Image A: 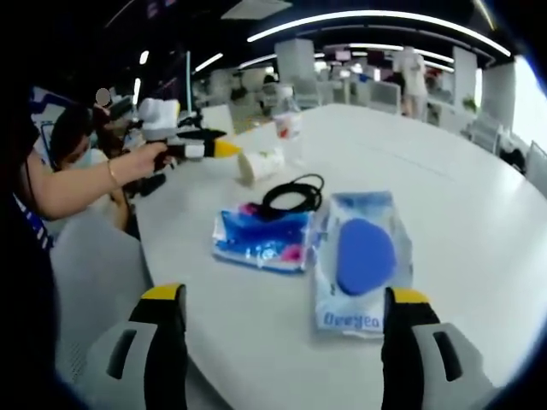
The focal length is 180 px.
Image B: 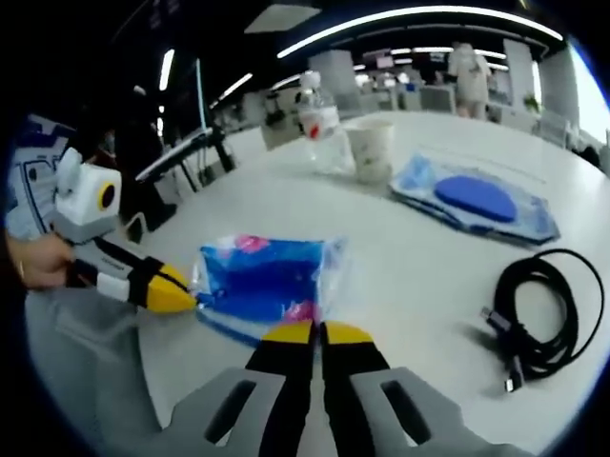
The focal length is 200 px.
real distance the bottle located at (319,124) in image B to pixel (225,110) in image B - 5516 mm.
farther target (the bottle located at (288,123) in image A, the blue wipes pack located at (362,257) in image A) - The bottle.
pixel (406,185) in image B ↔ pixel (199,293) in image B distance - 259 mm.
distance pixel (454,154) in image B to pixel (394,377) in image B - 403 mm.
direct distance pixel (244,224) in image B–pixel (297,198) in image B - 86 mm.
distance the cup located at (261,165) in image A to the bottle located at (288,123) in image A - 111 mm.
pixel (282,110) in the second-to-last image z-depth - 345 mm.
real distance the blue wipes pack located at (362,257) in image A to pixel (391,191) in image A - 173 mm.
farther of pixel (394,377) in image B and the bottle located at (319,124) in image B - The bottle located at (319,124) in image B.
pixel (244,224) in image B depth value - 274 mm.
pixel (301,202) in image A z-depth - 309 mm.
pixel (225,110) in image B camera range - 4244 mm.
